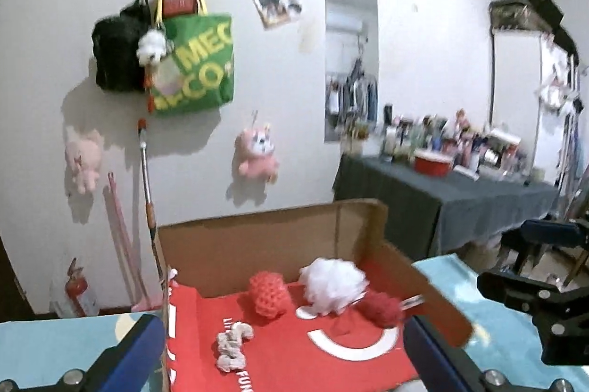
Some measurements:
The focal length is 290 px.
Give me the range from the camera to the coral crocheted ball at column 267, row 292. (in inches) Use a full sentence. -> From the lens, the coral crocheted ball at column 267, row 292 is about 15.4 in away.
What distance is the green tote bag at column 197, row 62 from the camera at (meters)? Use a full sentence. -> Relative to the camera, the green tote bag at column 197, row 62 sits at a depth of 0.827 m.
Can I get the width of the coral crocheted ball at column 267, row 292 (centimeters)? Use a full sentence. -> The coral crocheted ball at column 267, row 292 is roughly 5.2 cm across.
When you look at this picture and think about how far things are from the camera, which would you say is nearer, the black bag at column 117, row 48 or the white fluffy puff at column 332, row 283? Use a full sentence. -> Between the black bag at column 117, row 48 and the white fluffy puff at column 332, row 283, the one closer to the camera is the white fluffy puff.
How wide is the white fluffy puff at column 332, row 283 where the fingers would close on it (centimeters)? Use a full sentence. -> To grasp the white fluffy puff at column 332, row 283, the gripper must open about 8.9 cm.
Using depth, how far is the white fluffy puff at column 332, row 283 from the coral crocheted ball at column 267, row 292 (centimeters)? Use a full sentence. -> The straight-line distance between the white fluffy puff at column 332, row 283 and the coral crocheted ball at column 267, row 292 is 9.3 cm.
